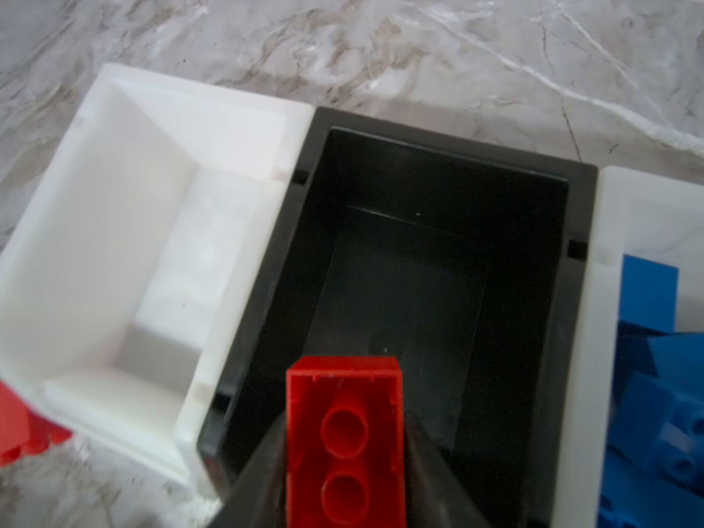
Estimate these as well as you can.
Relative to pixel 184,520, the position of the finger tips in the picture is higher.
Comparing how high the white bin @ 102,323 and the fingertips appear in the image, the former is higher.
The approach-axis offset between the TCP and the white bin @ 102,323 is 8.7 cm.
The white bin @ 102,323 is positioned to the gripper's left.
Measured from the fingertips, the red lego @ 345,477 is 1.3 cm away.
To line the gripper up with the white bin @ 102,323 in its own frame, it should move 14.9 cm to the left and 2.7 cm down.
